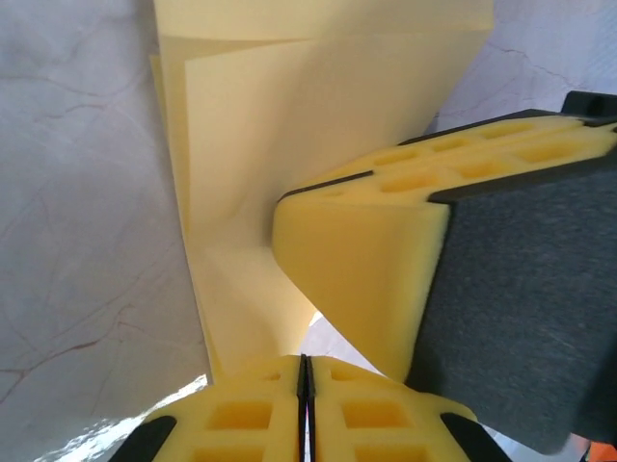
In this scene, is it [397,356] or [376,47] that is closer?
[397,356]

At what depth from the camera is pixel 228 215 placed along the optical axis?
0.261ft

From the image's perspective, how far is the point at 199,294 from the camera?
0.082 meters

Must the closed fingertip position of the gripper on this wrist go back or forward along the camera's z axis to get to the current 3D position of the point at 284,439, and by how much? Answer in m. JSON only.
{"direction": "back", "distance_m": 0.036}

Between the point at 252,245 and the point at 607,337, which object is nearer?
the point at 607,337

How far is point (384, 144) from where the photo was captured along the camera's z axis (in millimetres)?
101

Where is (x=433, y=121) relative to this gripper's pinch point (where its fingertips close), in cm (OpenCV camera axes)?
(3.8, -6.8, 2.0)

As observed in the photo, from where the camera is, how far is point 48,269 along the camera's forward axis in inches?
2.46

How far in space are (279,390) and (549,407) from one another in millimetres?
48

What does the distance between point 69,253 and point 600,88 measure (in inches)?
9.29

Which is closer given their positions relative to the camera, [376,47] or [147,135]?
[147,135]

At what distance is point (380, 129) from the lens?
98 mm

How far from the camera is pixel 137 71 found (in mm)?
61

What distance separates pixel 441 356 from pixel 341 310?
0.019 m

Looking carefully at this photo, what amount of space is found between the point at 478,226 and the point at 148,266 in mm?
59

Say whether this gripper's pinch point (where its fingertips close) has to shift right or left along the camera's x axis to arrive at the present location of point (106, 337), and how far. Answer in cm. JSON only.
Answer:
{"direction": "left", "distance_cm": 3.9}

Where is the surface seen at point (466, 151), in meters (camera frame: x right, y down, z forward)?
(0.033, -0.016, 0.076)

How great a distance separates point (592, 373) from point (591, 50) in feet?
0.548

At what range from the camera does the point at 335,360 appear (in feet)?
0.275

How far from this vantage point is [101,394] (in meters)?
0.076

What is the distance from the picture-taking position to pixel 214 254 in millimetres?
81

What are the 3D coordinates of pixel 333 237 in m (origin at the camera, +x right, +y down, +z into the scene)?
(0.006, 0.001, 0.071)

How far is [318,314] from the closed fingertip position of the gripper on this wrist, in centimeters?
2.0

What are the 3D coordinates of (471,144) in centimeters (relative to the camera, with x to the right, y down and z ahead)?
(3.6, -1.9, 8.0)
